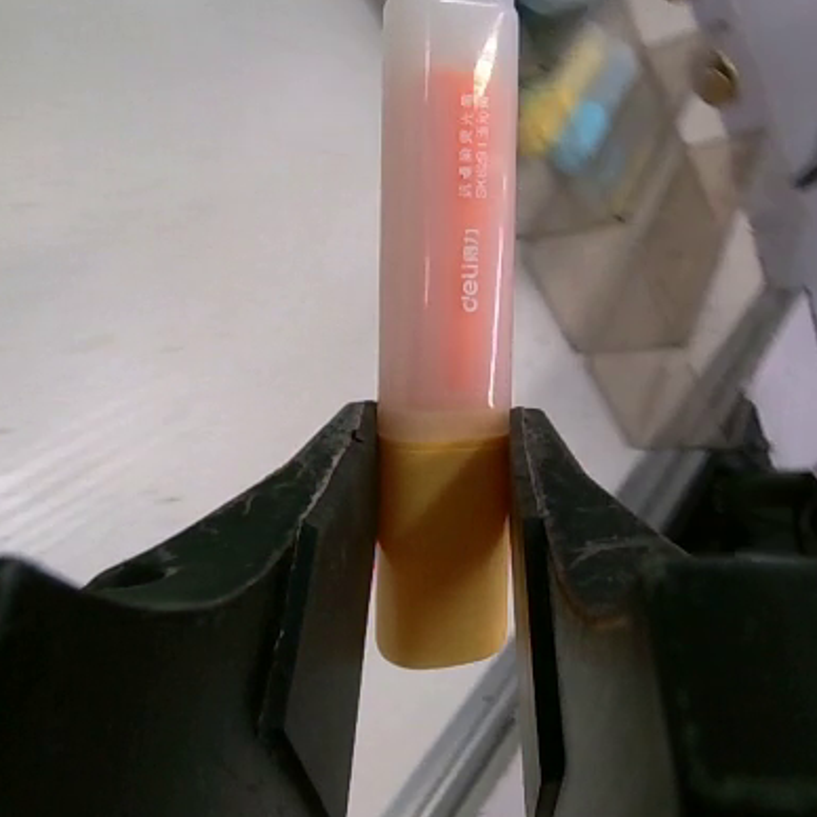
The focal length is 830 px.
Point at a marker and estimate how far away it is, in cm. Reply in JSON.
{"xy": [445, 241], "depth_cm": 12.7}
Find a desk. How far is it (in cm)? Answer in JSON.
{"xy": [70, 198], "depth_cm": 24.7}
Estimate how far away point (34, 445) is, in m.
0.231
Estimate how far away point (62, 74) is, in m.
0.249
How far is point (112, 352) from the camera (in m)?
0.252
